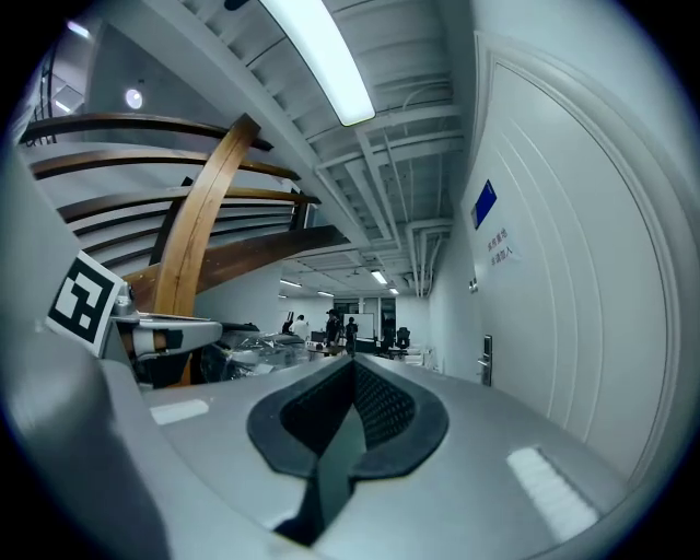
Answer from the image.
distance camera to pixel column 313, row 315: 4.78m
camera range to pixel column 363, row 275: 3.67m
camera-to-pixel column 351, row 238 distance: 2.25m
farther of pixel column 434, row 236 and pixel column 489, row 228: pixel column 434, row 236
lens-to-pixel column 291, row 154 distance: 0.99m
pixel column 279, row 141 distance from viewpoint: 0.87m
